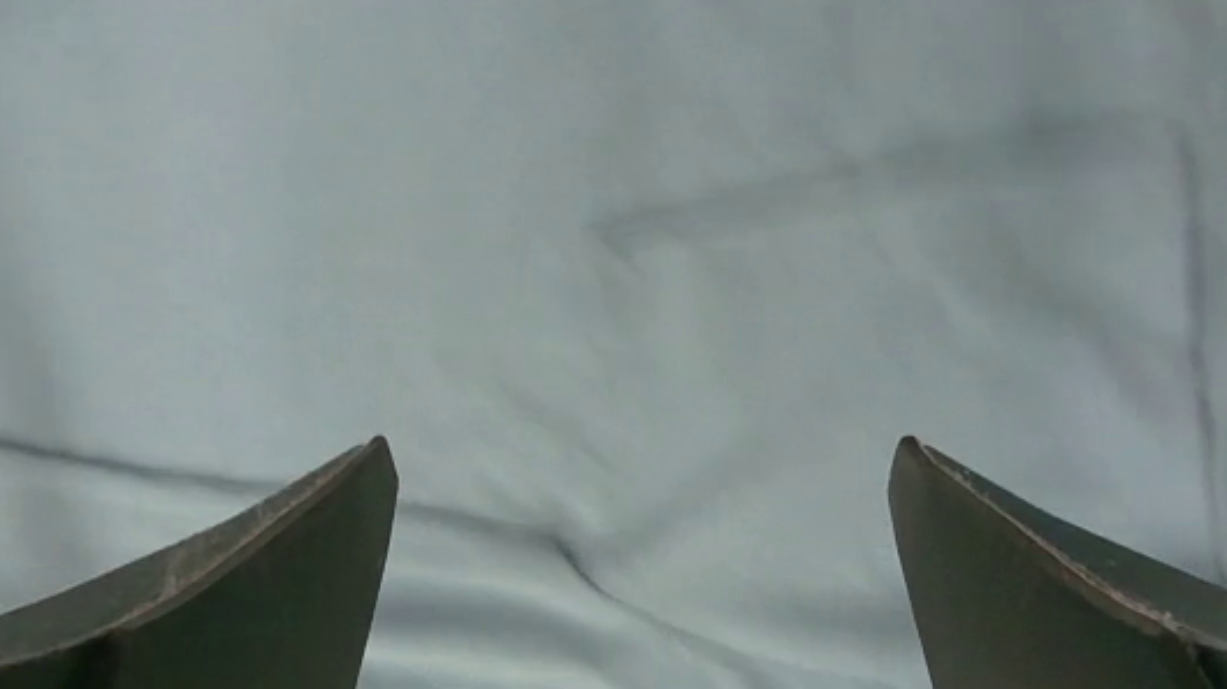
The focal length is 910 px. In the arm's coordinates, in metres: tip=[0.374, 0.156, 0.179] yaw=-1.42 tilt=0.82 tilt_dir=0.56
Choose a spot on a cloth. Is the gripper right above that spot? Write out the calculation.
Cloth: at (636, 149)
Spot straight below the gripper: (839, 347)
Error right in the picture ≈ -0.070 m
Error up in the picture ≈ 0.066 m
Picture right, in the arm's axes = (cos(yaw), sin(yaw)) = (cos(-1.42), sin(-1.42)) = (0.150, -0.989)
Picture up, in the arm's axes = (-sin(yaw), cos(yaw)) = (0.989, 0.150)
Move = error right * picture right + error up * picture up = -0.070 * (0.150, -0.989) + 0.066 * (0.989, 0.150) = (0.055, 0.079) m
Goal = tip + move = (0.374, 0.156) + (0.055, 0.079) = (0.429, 0.235) m
Length of the move = sqrt(0.055^2 + 0.079^2) = 0.096 m
Lined up (within 0.02 m)? 0.096 >= 0.02, so no
